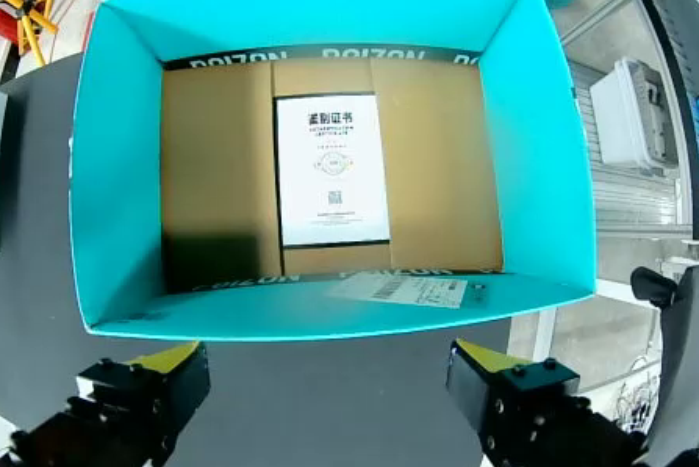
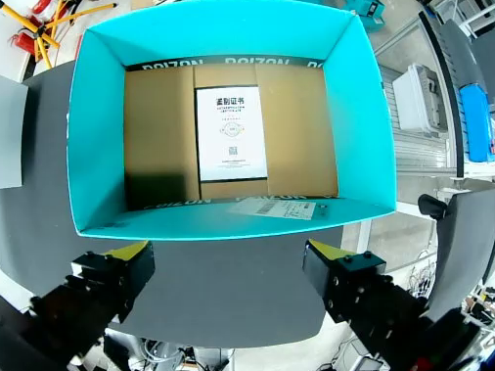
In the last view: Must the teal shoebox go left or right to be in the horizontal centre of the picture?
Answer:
right
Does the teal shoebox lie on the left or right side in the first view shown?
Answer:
left
